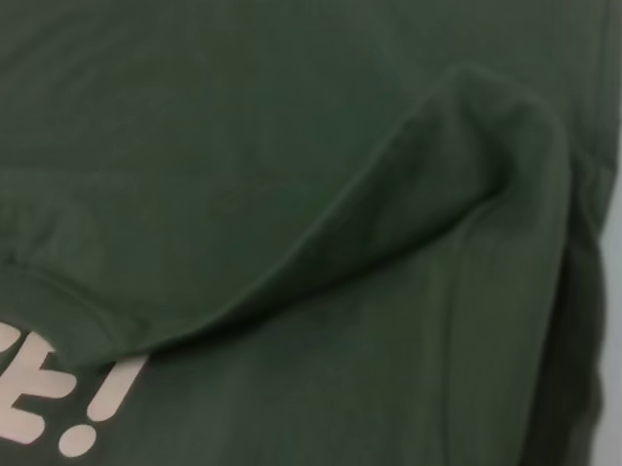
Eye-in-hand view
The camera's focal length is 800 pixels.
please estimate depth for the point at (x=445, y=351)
26 cm
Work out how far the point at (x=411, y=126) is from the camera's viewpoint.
28 cm
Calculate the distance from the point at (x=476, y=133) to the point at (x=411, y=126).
2 cm
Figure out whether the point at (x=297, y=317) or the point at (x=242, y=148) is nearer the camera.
the point at (x=297, y=317)
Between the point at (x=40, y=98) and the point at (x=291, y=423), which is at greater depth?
the point at (x=40, y=98)
